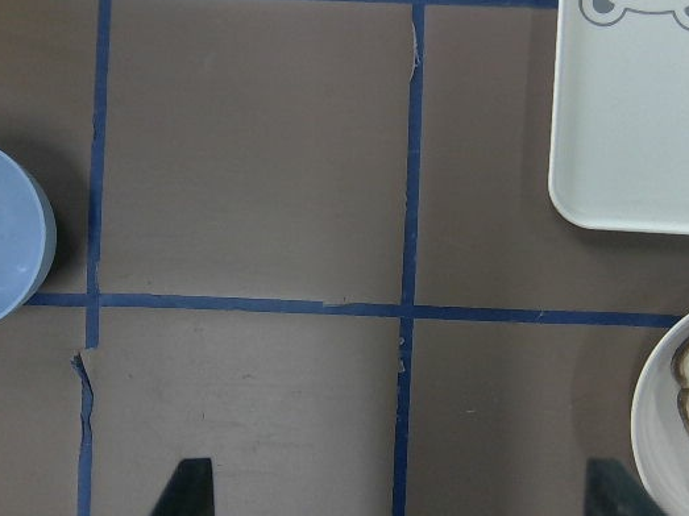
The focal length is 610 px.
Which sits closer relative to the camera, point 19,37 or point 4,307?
point 4,307

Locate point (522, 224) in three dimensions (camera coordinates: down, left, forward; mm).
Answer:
(-26, -135, 462)

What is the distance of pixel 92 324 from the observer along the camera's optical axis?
47.0 cm

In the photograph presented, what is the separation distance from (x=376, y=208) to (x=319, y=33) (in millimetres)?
141

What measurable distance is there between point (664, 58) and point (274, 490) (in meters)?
0.44

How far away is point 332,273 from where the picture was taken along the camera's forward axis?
0.47 metres

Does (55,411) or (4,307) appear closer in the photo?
(4,307)

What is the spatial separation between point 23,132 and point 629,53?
467mm

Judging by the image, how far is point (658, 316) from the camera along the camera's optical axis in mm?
460

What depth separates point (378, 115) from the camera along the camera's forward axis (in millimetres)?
464

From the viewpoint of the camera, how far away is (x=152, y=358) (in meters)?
0.47

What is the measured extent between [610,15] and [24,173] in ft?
1.45

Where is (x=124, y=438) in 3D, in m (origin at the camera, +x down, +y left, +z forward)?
(0.139, 0.169, 0.470)

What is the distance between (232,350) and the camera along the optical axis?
18.40 inches

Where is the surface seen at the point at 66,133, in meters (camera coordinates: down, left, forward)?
(-0.096, 0.214, 0.469)

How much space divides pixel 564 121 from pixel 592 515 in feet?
1.22

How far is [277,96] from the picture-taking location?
466 mm

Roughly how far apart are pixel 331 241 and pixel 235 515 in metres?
0.22

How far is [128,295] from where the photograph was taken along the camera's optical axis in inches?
18.47

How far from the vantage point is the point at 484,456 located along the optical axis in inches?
18.26
